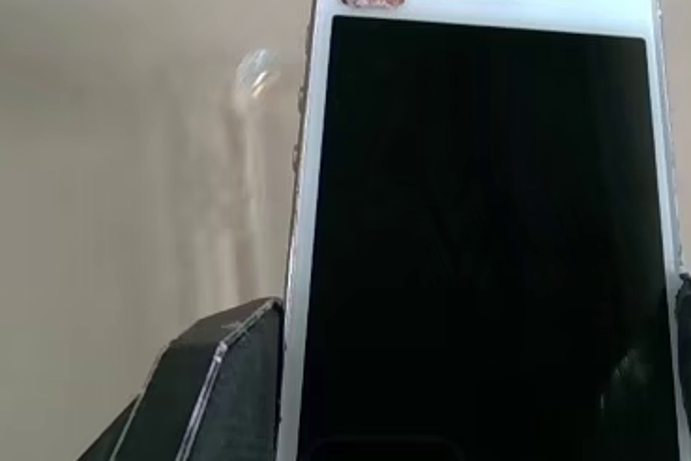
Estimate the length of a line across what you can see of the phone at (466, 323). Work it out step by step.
True size ≈ 5.2 cm
Endpoints: (287, 323), (673, 323)
Size in pixels = 673 - 287 = 386 px
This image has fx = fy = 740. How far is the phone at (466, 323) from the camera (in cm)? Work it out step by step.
Distance from the camera = focal length * true size / size in pixels = 740 * 5.2 / 386 = 10.0 cm
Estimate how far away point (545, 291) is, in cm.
10.1
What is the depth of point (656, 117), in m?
0.114
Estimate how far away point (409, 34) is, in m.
0.117
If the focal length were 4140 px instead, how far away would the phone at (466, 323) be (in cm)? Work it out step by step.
Distance from the camera = focal length * true size / size in pixels = 4140 * 5.2 / 386 = 55.8 cm
